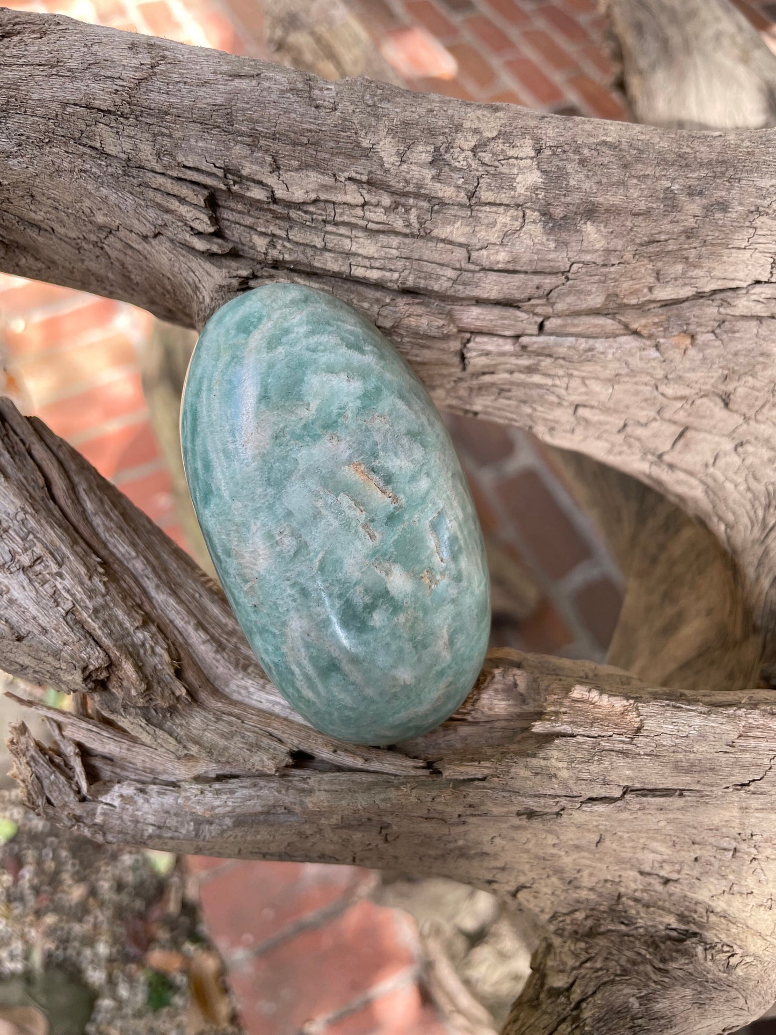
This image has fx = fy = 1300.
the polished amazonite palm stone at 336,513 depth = 19.9 cm.
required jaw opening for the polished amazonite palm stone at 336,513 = 4.1 cm.
